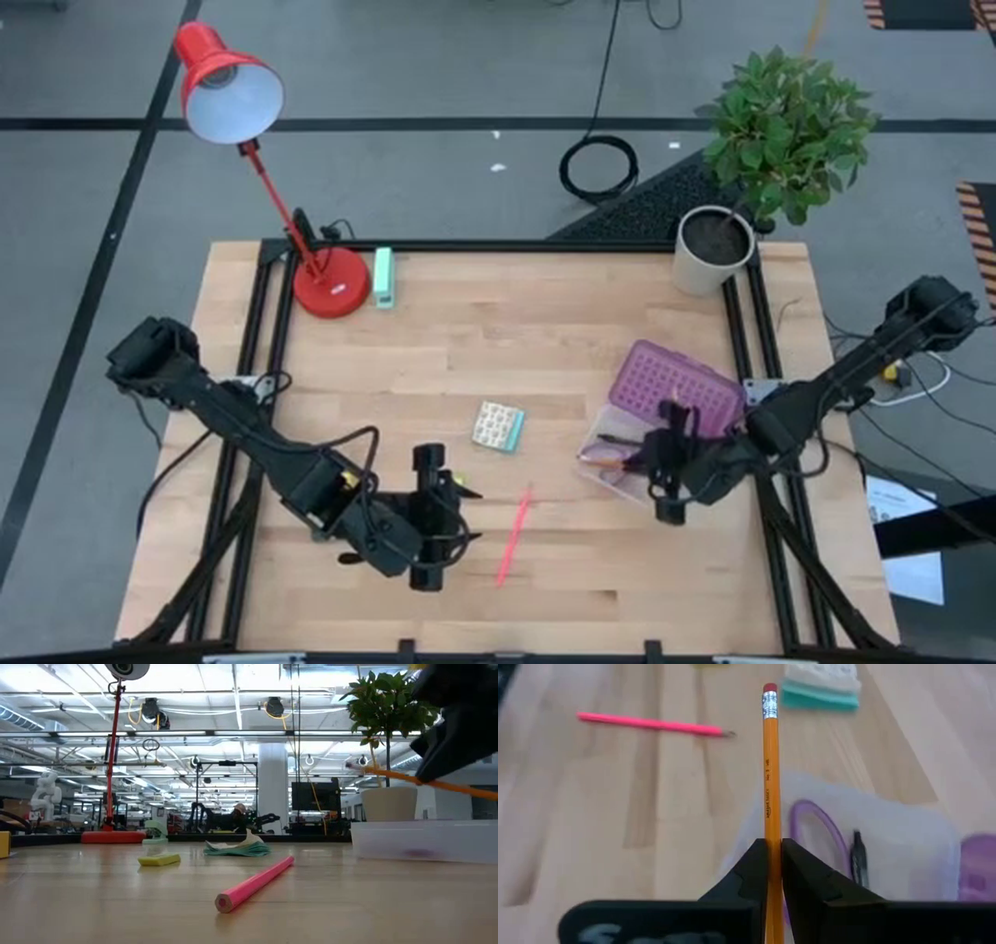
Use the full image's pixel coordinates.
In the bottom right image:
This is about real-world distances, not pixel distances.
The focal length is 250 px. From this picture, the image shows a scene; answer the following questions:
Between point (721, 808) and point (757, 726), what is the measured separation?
0.315 feet

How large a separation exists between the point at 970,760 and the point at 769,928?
24.3cm

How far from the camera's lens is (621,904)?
1.38 inches

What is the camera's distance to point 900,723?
0.245 m

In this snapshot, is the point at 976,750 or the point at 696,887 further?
the point at 976,750

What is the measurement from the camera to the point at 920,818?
0.202 metres

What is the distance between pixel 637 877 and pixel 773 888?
13.7cm

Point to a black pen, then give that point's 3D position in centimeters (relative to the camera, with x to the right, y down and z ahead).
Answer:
(858, 860), at (8.0, 4.1, 18.3)

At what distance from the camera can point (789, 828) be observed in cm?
20.4

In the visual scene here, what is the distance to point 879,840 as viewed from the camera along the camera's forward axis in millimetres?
196

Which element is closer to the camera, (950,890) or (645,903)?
(645,903)

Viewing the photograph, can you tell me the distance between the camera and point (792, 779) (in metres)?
0.224

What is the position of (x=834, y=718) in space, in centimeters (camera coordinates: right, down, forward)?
(8.7, -8.8, 25.3)

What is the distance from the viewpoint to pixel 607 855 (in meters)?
0.202

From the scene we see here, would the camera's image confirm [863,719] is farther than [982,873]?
Yes

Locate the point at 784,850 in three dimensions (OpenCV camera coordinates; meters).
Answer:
(0.013, 0.017, 0.093)

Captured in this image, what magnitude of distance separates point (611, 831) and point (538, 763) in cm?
11.8

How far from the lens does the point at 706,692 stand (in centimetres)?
27.9
